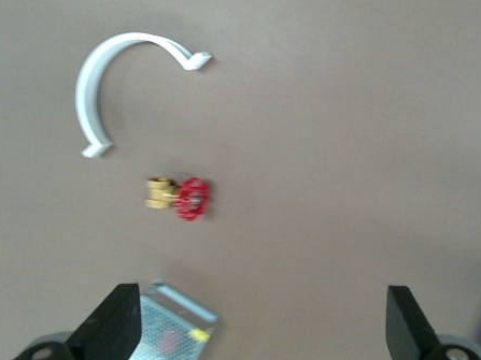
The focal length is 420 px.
sideways alignment to the white curved hook	Left: 228 millimeters.
forward gap from the jaw tips along the gripper's axis to the white curved hook	353 millimeters.
wrist cam up-down from the gripper axis to the white curved hook	Up: 132 millimeters.
